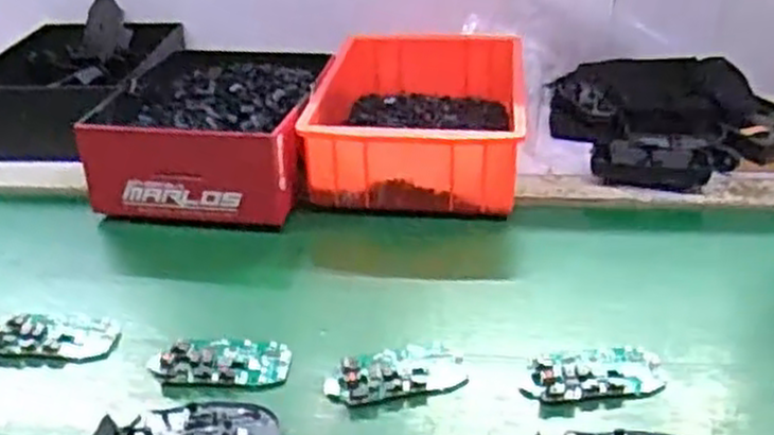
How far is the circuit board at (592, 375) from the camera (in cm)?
56.5
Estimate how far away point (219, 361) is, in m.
0.586
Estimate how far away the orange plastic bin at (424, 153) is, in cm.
85.5
